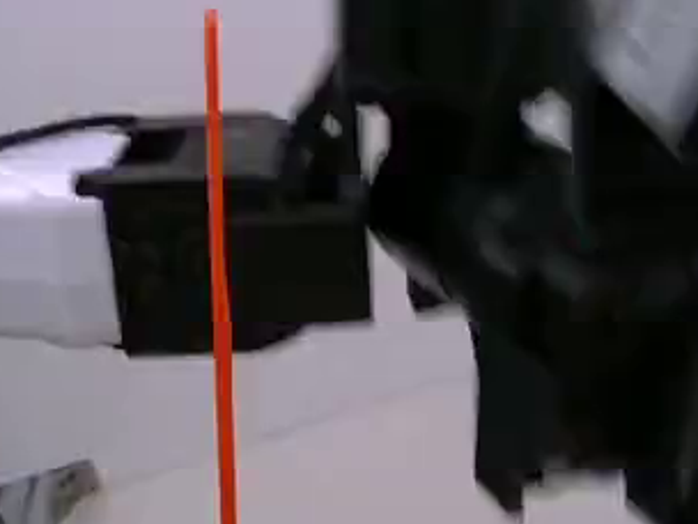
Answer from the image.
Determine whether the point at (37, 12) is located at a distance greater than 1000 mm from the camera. No
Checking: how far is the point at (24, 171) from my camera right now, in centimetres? About 25.2 cm
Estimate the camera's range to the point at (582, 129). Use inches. About 7.4 in
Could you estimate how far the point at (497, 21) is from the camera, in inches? About 9.1 in
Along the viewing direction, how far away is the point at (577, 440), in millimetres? About 195 mm
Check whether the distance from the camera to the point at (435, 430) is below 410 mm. No
